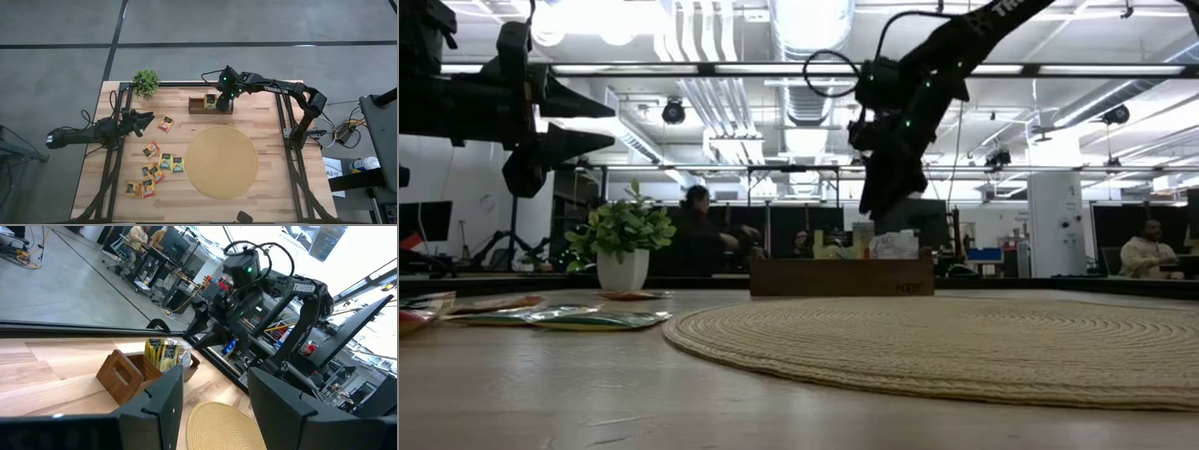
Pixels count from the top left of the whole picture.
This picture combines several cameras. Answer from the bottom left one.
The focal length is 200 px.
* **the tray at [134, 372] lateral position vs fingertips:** 12 cm to the left
